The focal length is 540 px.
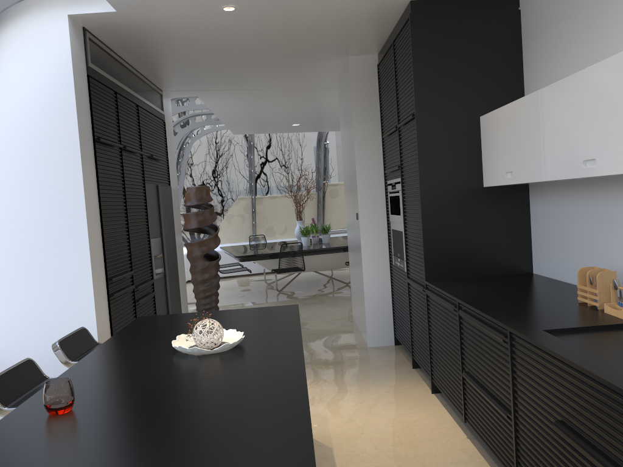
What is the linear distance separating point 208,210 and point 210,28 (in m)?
3.28

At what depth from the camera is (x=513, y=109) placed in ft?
11.1

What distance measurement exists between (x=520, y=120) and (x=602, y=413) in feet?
6.58

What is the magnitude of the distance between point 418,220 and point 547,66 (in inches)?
53.7

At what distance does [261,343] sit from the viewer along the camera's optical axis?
250 cm

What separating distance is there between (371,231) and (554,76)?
2.34 metres

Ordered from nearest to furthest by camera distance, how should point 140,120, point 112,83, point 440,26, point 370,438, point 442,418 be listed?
1. point 370,438
2. point 442,418
3. point 440,26
4. point 112,83
5. point 140,120

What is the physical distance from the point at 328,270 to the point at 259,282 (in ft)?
5.79

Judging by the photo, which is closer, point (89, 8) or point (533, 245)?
point (89, 8)

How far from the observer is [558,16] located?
3406mm

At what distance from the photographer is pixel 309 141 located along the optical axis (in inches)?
469

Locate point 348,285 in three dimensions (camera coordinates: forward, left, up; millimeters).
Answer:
(9535, -661, -919)

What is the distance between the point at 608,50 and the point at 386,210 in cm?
272

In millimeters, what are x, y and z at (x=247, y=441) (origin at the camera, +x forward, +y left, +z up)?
(1465, 174, -564)

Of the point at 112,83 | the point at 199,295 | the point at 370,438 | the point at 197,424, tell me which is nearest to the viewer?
the point at 197,424

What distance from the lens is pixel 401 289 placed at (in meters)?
4.98

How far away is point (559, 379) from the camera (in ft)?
6.73

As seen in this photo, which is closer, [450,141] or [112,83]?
[450,141]

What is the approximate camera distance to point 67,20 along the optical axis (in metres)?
3.71

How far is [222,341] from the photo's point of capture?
260 centimetres

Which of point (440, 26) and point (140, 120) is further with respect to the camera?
point (140, 120)

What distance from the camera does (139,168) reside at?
512 cm

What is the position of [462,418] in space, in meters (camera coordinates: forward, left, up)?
(3.58, -1.00, -1.22)
